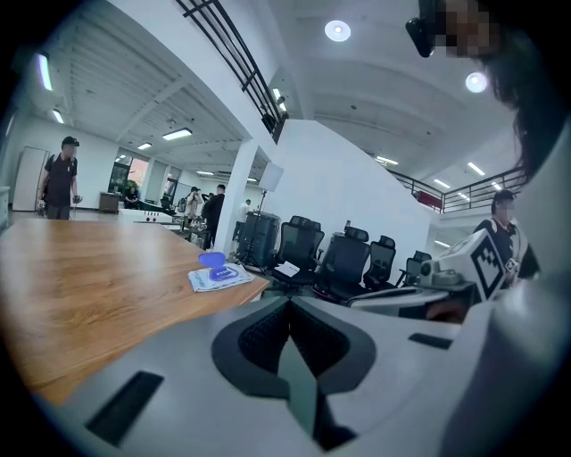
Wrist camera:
<question>Estimate the distance from the camera to the pack located at x=221, y=278. Use centimeters. Format: JSON</question>
<answer>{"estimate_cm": 41}</answer>
<question>From where the camera stands, is the spot at x=214, y=172 or the spot at x=334, y=214 closer? Format: JSON</question>
<answer>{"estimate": "spot at x=334, y=214"}</answer>
<question>i need the depth for the spot at x=294, y=164
Use centimeters. Format: JSON</question>
<answer>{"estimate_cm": 288}</answer>
<question>Quick one: depth of the spot at x=208, y=214? Use centimeters. Format: JSON</question>
<answer>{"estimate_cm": 260}</answer>
<question>farther from camera: the spot at x=179, y=123 than the spot at x=215, y=147? Format: JSON</question>
<answer>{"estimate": false}</answer>
<question>The spot at x=292, y=148: less than 140cm from camera? Format: JSON</question>
<answer>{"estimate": false}</answer>
